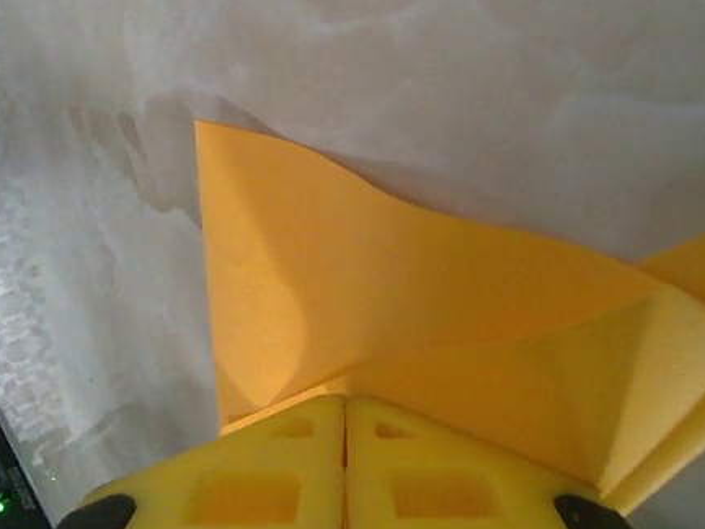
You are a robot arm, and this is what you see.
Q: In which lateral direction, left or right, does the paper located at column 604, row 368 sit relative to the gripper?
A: right
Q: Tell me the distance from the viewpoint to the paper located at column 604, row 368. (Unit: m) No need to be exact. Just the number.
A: 0.06
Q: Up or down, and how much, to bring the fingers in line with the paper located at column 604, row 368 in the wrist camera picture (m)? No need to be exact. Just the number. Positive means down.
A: -0.03
